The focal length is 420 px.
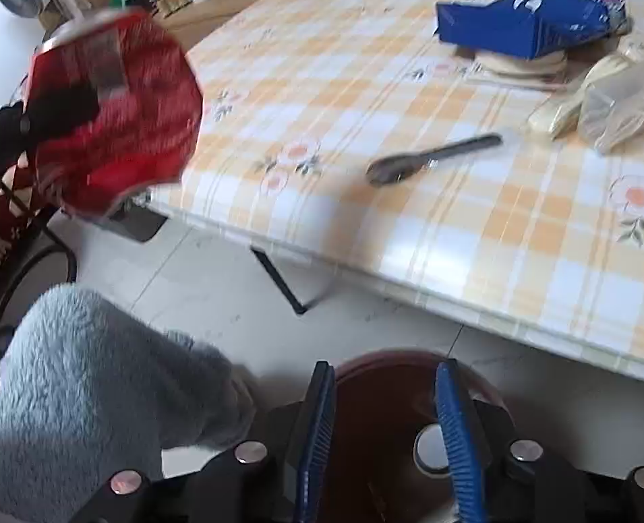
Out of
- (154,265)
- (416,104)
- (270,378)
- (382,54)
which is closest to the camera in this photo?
(416,104)

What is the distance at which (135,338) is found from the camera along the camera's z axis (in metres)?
0.42

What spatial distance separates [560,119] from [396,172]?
0.426ft

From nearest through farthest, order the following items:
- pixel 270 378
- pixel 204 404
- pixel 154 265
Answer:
pixel 204 404 < pixel 270 378 < pixel 154 265

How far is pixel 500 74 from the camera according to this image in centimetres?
32.6

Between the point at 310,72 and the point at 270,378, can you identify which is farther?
the point at 270,378

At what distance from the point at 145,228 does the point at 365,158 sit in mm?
1065

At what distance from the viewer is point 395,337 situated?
0.76 m

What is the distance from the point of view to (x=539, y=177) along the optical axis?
0.25 metres

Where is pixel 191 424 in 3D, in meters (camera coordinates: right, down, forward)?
(-0.177, 0.210, 0.496)

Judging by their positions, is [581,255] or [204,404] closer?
[581,255]

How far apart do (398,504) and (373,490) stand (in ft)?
0.17

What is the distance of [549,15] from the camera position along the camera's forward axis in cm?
32.5

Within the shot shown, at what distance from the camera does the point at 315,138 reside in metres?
0.36

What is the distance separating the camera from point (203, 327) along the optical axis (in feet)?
3.09

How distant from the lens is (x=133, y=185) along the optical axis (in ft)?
0.59

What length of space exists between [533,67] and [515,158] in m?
0.11

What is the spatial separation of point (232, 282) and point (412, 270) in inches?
30.65

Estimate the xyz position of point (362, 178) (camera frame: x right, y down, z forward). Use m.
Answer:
(0.029, -0.061, 0.304)

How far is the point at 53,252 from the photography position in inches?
55.41

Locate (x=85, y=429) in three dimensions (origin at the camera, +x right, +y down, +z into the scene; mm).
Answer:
(-210, 140, 296)

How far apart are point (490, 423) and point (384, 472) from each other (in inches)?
23.24
